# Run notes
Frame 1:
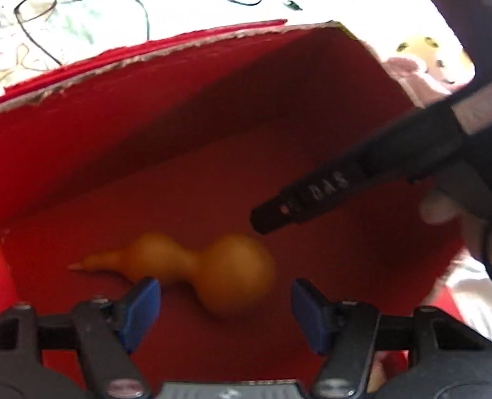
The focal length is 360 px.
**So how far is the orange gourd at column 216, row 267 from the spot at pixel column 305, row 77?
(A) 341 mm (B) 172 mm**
(B) 172 mm

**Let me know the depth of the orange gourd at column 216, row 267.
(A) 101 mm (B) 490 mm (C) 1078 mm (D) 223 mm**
(D) 223 mm

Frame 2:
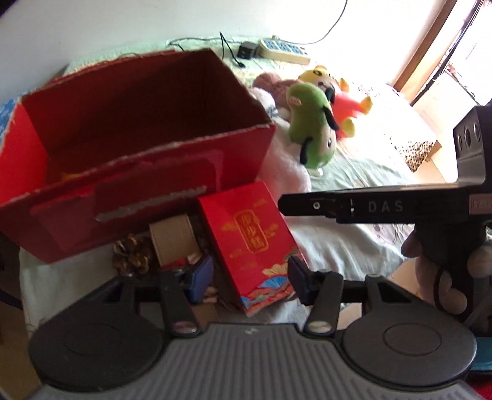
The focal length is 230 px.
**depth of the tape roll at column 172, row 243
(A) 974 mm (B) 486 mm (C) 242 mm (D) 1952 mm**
(C) 242 mm

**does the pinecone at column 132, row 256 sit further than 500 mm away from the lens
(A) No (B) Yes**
(A) No

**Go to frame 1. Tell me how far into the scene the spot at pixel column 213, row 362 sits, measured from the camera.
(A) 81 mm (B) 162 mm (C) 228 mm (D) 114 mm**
(C) 228 mm

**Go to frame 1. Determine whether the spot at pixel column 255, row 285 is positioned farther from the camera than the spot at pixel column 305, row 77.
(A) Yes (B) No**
(B) No

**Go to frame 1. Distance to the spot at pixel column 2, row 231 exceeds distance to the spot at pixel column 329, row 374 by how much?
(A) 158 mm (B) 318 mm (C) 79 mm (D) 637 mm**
(A) 158 mm

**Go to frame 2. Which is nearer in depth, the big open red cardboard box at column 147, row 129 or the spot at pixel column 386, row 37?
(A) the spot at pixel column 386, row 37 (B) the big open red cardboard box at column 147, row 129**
(B) the big open red cardboard box at column 147, row 129

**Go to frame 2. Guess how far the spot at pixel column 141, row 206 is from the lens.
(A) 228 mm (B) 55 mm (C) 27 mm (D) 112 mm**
(A) 228 mm

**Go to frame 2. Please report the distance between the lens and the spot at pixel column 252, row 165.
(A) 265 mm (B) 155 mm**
(A) 265 mm

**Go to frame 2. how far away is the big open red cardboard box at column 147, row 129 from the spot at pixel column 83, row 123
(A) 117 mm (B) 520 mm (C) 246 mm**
(A) 117 mm

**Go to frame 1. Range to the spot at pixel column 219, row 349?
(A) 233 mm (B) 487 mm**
(A) 233 mm

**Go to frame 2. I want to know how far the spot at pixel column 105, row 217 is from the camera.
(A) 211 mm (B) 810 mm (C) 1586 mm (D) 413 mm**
(A) 211 mm

